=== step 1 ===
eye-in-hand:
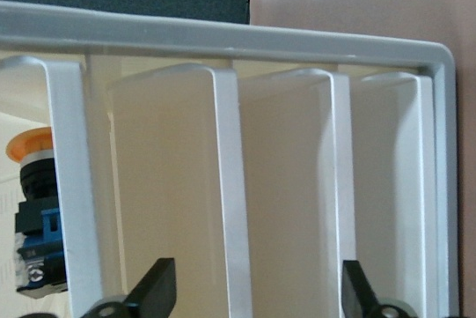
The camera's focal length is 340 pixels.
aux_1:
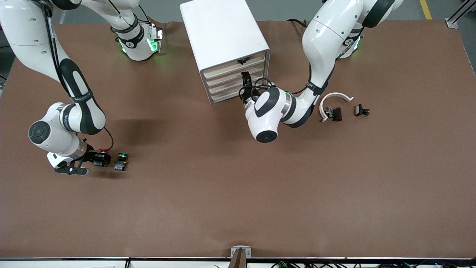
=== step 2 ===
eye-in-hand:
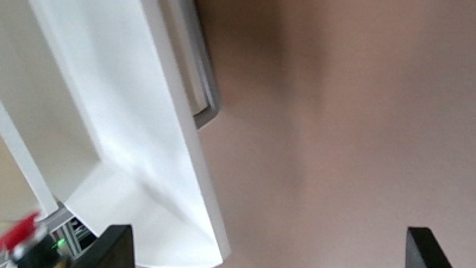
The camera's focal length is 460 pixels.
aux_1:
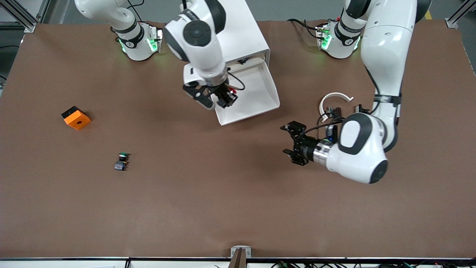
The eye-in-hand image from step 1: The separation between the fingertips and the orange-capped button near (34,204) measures 0.108 meters.
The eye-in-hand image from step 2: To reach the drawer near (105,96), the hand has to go left.
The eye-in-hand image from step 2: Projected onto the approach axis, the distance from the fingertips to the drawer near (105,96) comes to 0.251 meters.
